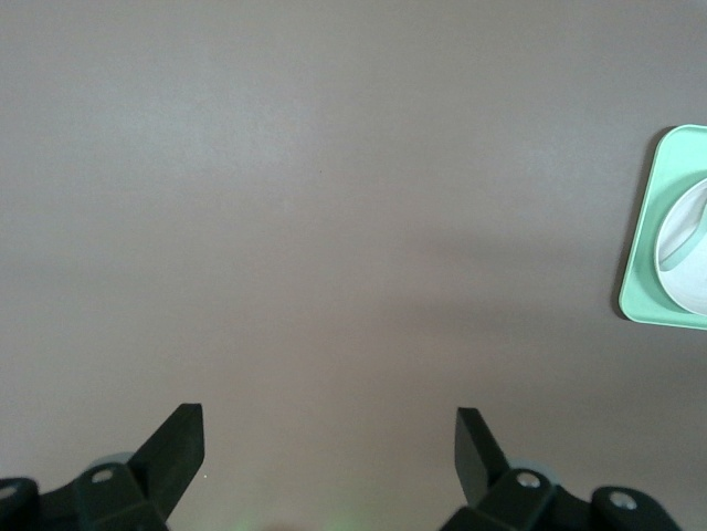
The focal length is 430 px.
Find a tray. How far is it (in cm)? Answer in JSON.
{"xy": [678, 170], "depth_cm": 55.9}
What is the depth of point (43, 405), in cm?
63.1
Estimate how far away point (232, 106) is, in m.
0.55
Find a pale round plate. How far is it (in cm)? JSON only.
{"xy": [681, 235], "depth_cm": 56.3}
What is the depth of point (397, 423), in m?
0.64
